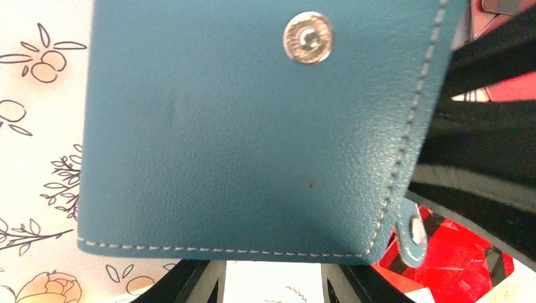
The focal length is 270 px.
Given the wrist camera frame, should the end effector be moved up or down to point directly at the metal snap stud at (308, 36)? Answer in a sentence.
Aiming the end effector at the metal snap stud at (308, 36) requires, in the camera image, a move up.
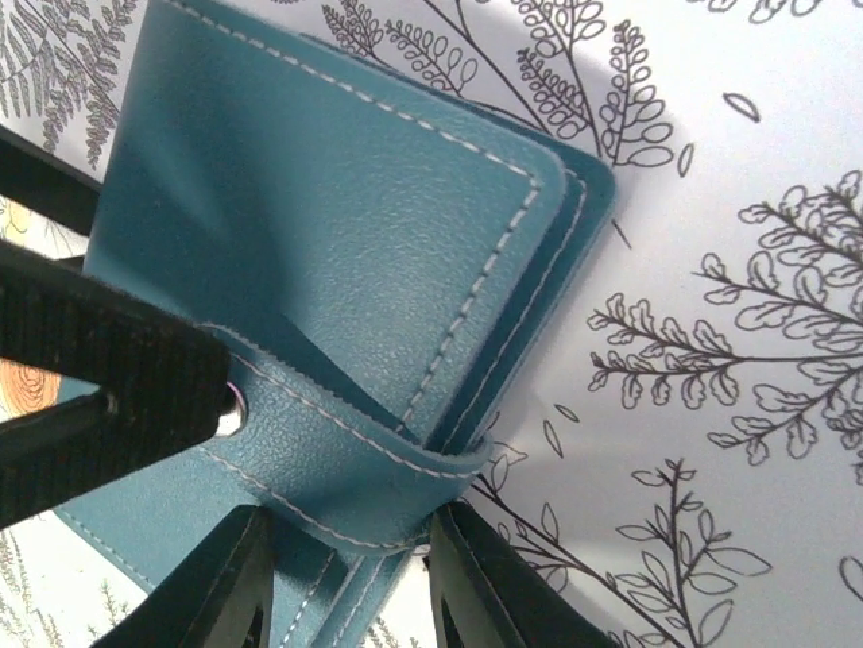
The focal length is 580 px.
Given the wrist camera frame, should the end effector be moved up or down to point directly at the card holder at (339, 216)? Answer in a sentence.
Aiming the end effector at the card holder at (339, 216) requires, in the camera image, a move up.
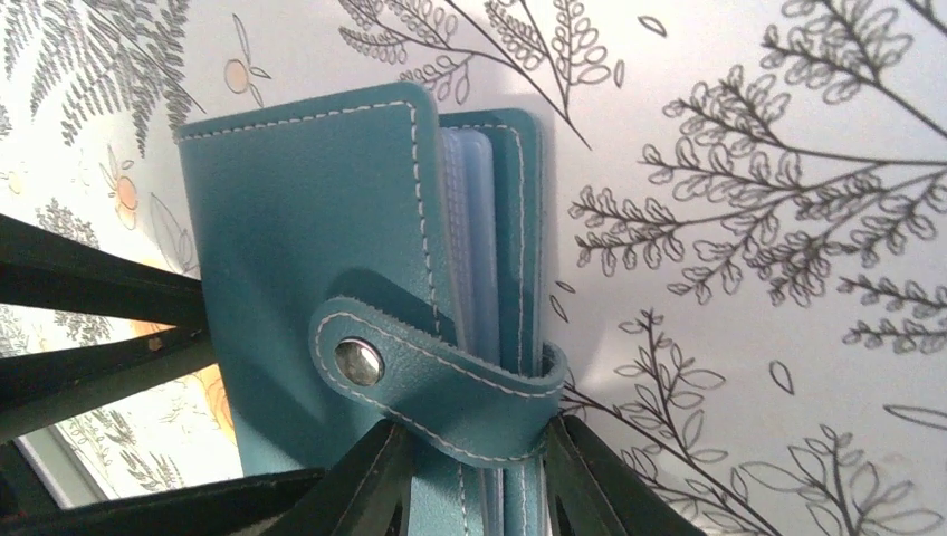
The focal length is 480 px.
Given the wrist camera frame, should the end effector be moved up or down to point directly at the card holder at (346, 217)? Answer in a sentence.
Aiming the end effector at the card holder at (346, 217) requires, in the camera image, a move up.
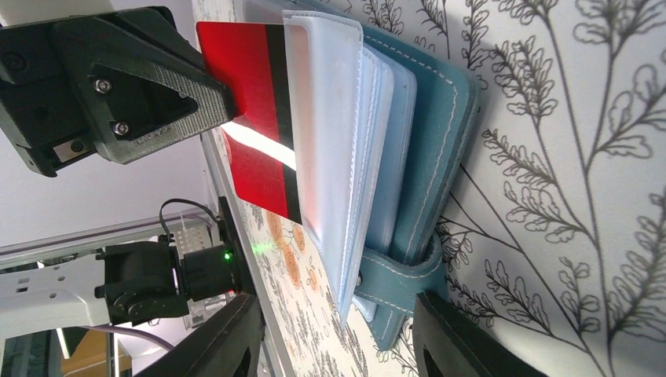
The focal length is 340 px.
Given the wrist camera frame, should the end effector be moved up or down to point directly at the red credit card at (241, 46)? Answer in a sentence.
Aiming the end effector at the red credit card at (241, 46) requires, in the camera image, a move up.
